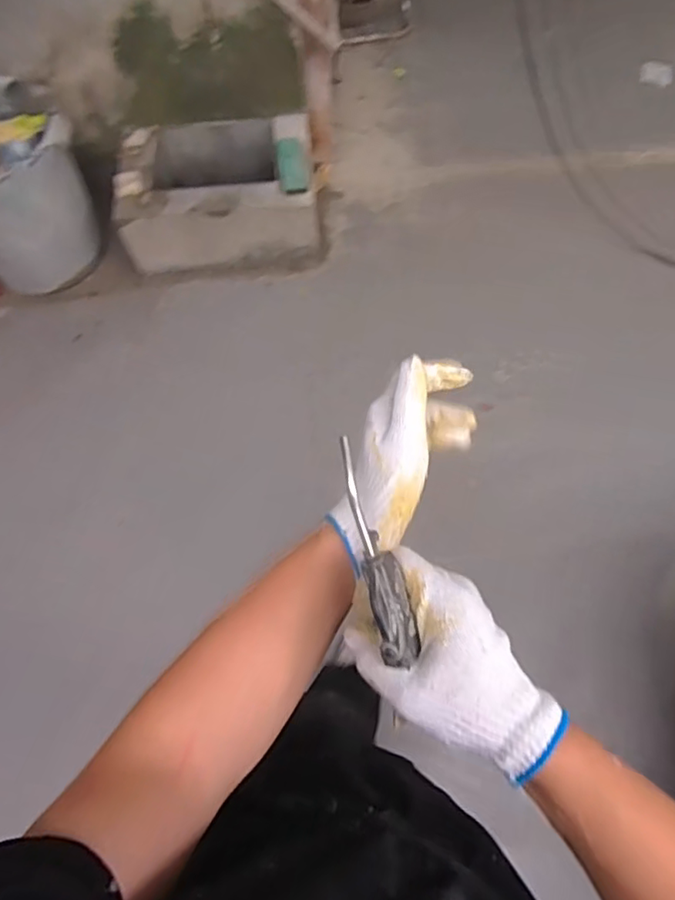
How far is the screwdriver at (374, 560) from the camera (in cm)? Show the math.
Opposite edges: (346, 438), (399, 668)
Real size across the line of sight: about 14.5 cm
Size in pixels = sqrt((399 - 346)^2 + (668 - 438)^2) = 236 px
Focal length: about 560 px
Distance = focal length * real size / size in pixels = 560 * 14.5 / 236 = 34.4 cm
